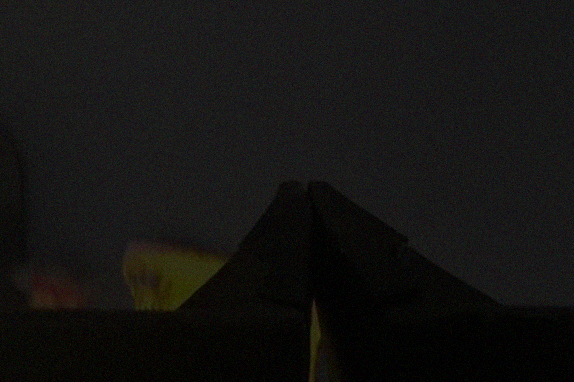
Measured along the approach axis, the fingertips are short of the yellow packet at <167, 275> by 0.059 m.
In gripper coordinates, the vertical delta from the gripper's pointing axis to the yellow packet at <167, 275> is 0.060 m down.
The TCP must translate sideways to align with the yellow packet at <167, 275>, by 0.045 m to the left.
